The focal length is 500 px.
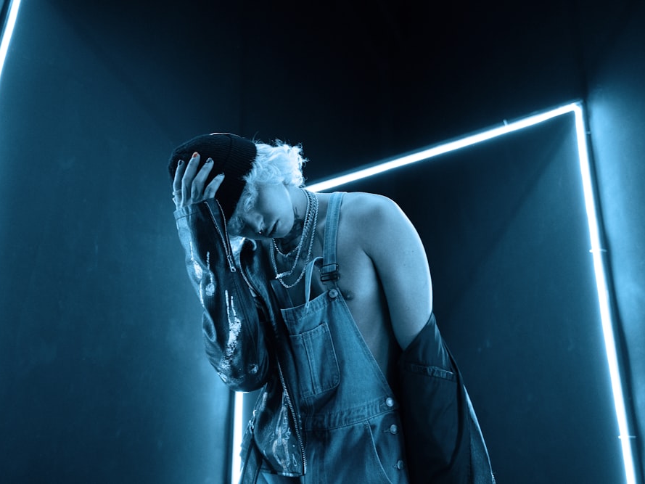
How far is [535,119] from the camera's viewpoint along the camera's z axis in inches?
79.9

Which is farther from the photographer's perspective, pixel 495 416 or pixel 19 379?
pixel 495 416

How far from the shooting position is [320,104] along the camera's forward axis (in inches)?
108

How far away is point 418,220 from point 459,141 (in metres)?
0.41

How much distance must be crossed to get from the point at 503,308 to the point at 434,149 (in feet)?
2.67

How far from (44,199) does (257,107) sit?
49.3 inches

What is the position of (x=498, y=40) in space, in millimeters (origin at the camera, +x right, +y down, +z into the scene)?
(853, -976, 2400)

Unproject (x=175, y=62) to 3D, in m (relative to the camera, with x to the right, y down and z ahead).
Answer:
(-0.61, -0.75, 2.06)

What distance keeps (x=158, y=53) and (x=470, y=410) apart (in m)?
1.73

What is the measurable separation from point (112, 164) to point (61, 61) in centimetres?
34

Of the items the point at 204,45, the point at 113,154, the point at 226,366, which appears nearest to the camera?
the point at 226,366

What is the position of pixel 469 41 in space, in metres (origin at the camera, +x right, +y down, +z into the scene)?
(0.76, -1.04, 2.56)

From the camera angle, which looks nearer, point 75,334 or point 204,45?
point 75,334

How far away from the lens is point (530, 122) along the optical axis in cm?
204

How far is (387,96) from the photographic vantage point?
9.60ft

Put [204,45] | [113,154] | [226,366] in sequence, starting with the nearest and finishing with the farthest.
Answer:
[226,366] → [113,154] → [204,45]

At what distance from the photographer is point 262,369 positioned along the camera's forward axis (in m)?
1.24

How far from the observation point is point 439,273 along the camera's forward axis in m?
2.24

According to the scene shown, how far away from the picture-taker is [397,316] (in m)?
1.15

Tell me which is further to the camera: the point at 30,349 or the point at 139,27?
the point at 139,27

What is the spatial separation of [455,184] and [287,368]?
1.38 metres

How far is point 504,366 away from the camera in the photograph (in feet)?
6.34

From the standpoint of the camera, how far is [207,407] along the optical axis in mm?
1909
